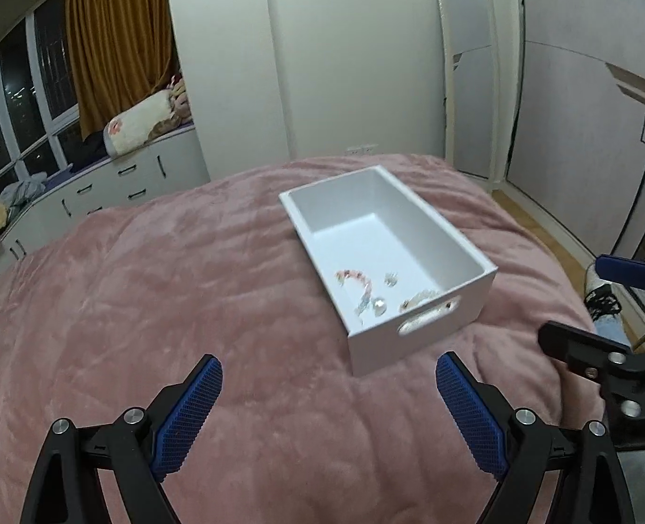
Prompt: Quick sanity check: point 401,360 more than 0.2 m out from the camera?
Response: yes

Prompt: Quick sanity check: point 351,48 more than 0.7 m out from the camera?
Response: yes

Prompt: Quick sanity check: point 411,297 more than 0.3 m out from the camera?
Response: yes

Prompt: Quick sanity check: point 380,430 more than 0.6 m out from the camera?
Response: no

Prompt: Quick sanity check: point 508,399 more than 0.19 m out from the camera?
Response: yes

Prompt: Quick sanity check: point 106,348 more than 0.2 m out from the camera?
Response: yes

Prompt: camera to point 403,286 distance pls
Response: Estimated at 0.42 m.

